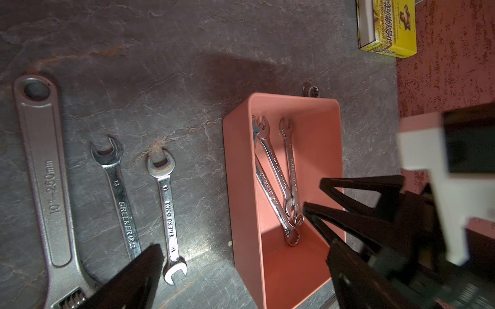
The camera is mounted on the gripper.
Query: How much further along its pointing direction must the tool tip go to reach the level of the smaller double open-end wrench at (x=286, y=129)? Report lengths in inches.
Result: 8.8 in
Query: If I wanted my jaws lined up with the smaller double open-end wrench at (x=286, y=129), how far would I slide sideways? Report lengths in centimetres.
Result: 7.0 cm right
